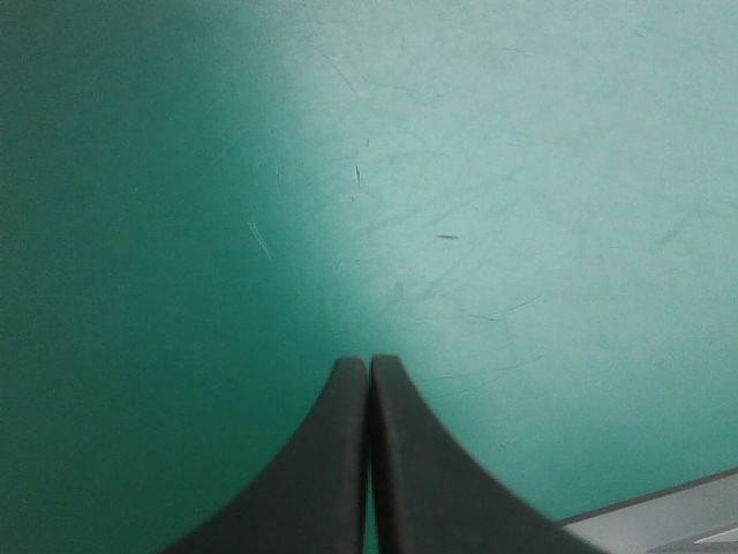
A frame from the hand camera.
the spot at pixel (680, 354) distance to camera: 25.6 centimetres
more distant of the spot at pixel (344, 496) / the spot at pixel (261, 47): the spot at pixel (261, 47)
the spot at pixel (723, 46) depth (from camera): 27.9 centimetres
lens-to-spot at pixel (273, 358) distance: 25.6 centimetres
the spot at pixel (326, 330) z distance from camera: 25.8 centimetres
